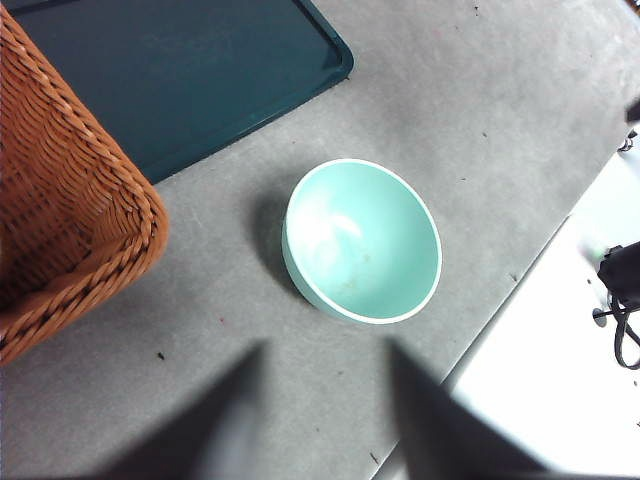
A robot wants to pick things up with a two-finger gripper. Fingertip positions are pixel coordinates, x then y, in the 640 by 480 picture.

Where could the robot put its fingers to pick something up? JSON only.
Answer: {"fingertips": [[366, 266], [425, 326]]}

